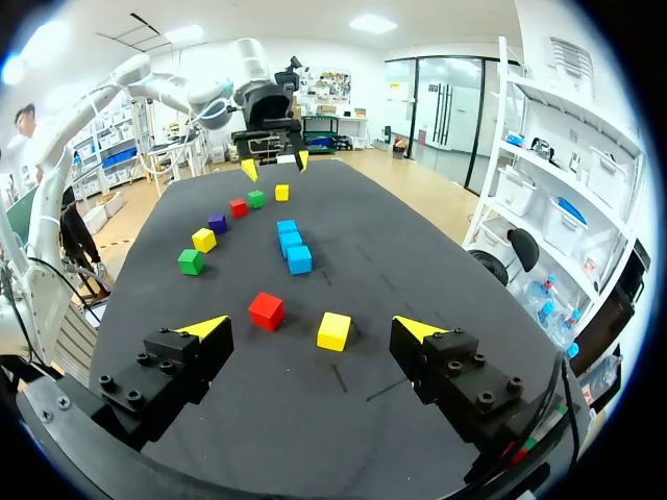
Tell me the width of the yellow cube @ [334, 329] in the real world. (Unit: inches) A rough figure will do.
1 inch

